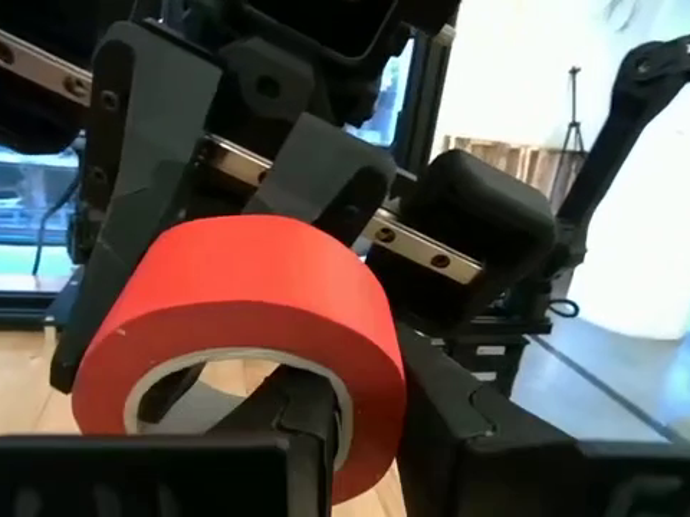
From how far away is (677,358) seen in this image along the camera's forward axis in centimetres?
285.1

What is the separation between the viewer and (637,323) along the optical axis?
302.9cm

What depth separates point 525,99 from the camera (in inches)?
125.36

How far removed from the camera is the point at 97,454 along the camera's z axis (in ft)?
0.111

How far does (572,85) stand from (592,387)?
1923mm

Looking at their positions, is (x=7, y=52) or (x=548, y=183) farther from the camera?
(x=548, y=183)

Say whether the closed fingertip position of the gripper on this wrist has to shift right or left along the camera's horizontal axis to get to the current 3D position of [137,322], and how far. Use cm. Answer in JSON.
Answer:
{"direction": "left", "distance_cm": 3.6}

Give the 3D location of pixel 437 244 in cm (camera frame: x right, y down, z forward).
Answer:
(2.9, -0.4, 14.8)

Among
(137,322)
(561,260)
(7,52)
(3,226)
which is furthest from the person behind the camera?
(3,226)

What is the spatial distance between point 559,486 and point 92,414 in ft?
0.244

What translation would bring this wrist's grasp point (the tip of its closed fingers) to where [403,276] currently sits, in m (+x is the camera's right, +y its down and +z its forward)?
(0.017, -0.014, 0.049)

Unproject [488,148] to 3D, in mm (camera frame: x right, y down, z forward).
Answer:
(1024, -794, 3442)

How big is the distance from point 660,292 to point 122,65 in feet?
11.424

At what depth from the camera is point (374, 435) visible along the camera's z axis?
0.281ft

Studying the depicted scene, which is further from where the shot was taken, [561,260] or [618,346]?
[618,346]

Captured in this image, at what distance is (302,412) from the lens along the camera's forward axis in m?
0.064

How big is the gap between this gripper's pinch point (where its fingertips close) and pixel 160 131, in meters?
0.070

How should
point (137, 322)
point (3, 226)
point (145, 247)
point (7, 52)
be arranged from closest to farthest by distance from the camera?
point (137, 322) < point (145, 247) < point (7, 52) < point (3, 226)

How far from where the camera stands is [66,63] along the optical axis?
12.9 centimetres

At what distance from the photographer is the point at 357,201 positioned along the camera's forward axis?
4.96 inches

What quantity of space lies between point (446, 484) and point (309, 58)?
0.387 feet

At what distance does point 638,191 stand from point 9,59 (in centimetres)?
329.6

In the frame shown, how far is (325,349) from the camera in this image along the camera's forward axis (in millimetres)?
77

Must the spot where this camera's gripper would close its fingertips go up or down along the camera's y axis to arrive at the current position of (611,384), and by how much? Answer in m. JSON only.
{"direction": "down", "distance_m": 0.613}

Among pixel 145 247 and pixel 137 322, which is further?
pixel 145 247

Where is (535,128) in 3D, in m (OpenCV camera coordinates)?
(1.283, -0.882, 3.246)

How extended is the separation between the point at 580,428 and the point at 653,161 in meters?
1.701
